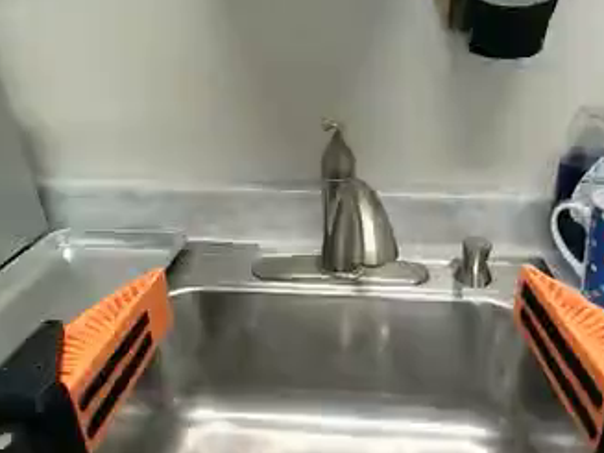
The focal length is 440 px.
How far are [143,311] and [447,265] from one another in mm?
561

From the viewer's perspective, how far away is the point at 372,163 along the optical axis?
68.7 cm

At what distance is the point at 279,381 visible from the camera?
69.3cm

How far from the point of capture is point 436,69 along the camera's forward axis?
59.8cm

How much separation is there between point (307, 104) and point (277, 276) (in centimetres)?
25.9

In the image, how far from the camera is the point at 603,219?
51.3 cm

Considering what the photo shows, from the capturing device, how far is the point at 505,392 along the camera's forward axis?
609mm

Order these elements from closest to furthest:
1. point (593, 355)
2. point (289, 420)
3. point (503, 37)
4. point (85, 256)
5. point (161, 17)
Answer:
1. point (593, 355)
2. point (503, 37)
3. point (161, 17)
4. point (289, 420)
5. point (85, 256)

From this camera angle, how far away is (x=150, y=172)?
29.61 inches

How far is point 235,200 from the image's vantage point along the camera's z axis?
0.729m

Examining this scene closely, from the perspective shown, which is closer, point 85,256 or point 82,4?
point 82,4

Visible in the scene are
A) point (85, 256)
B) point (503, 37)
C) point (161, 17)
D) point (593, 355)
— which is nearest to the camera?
point (593, 355)

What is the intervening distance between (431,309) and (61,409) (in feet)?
1.789

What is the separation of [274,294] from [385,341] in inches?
6.69

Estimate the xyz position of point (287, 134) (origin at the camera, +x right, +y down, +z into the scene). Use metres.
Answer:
(-0.023, -0.144, 0.683)

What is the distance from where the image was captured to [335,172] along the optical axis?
0.573 metres

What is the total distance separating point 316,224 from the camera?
2.381 feet

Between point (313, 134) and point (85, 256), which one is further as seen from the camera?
point (85, 256)

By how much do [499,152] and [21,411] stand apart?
0.661 m

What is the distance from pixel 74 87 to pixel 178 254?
0.302 m

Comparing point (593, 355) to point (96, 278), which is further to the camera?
point (96, 278)

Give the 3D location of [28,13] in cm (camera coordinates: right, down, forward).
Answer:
(-39.6, -30.9, 64.4)

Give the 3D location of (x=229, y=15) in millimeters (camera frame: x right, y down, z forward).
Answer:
(-102, -295, 604)
